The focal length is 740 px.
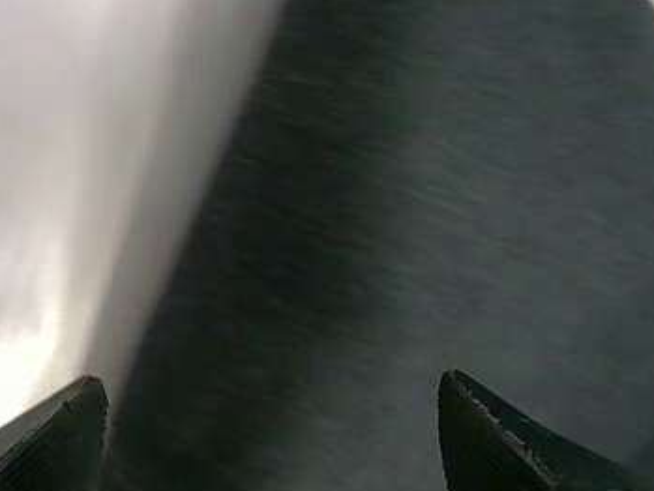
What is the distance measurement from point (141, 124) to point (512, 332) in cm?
12.9

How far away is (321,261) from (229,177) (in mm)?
29

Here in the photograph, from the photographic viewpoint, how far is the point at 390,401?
0.194 meters

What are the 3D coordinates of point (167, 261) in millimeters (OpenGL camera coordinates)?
(-41, -4, -185)

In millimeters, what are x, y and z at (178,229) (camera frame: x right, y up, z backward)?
(-38, 4, -185)

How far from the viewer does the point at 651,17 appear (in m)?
0.243

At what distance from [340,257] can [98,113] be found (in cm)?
6.5

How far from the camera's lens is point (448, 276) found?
0.663 feet

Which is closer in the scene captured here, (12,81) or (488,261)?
(12,81)

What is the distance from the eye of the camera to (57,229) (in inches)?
6.54

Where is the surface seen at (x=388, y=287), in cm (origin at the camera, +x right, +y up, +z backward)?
(1.5, -1.1, -18.7)

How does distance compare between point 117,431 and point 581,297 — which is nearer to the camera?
point 117,431

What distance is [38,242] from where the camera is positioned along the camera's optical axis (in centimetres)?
16.4

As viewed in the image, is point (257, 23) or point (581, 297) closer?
point (257, 23)

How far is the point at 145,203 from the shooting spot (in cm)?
17.8

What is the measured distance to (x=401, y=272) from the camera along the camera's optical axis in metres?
0.189

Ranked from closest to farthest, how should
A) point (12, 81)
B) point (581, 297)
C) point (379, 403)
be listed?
point (12, 81) < point (379, 403) < point (581, 297)

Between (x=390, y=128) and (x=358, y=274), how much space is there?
0.118 ft

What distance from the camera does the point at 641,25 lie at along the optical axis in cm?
24.0

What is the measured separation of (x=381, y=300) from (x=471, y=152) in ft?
0.157

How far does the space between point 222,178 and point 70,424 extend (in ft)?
0.240

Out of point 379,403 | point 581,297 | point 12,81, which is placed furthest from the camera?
point 581,297

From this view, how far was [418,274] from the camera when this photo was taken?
19.4cm
